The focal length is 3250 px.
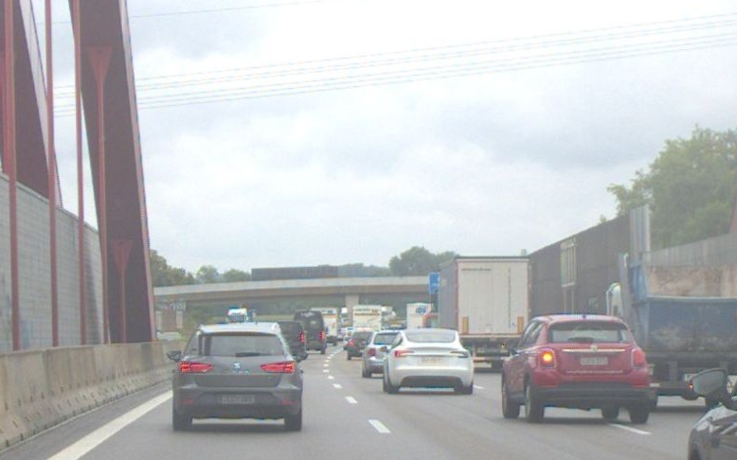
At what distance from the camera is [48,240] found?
56.8 metres

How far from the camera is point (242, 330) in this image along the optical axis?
4139 centimetres

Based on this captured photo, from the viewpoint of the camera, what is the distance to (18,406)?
35.0 metres

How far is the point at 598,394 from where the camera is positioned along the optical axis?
46.1m

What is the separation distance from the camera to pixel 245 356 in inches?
1609

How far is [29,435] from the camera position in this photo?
3449 centimetres

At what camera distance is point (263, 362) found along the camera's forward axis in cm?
4102
